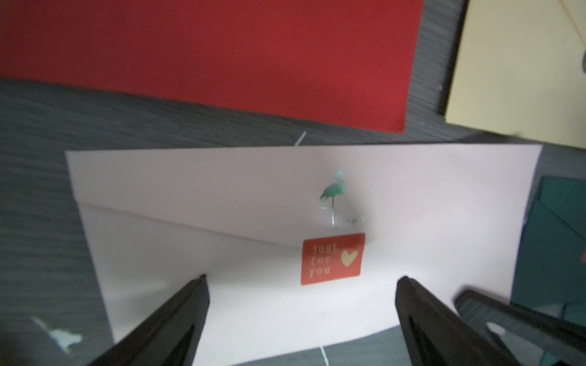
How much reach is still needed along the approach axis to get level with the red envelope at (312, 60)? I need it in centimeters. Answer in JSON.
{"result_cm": 3.4}

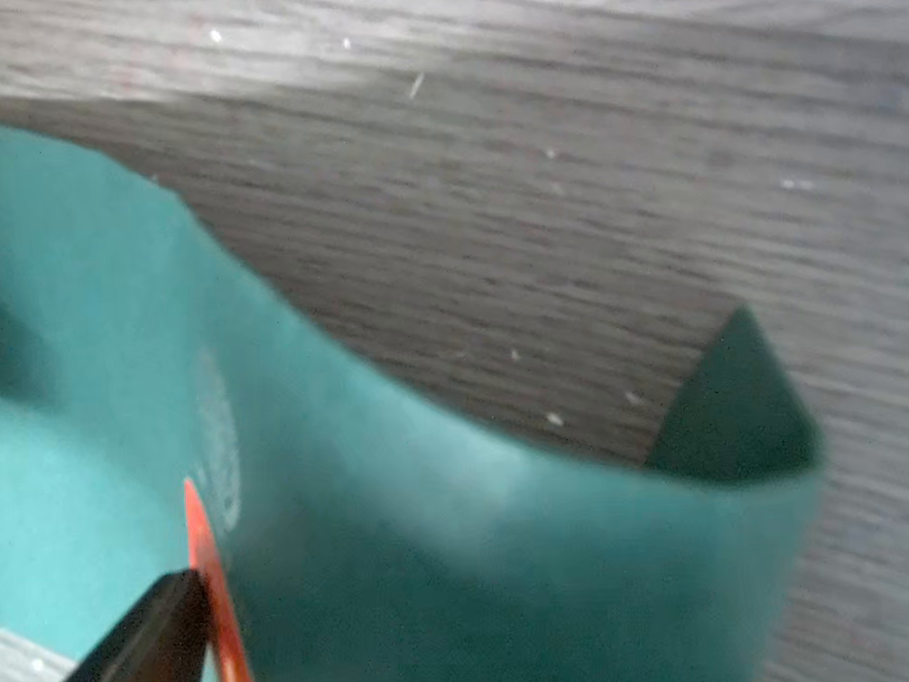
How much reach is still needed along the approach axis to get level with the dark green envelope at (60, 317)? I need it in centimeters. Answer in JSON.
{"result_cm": 3.2}

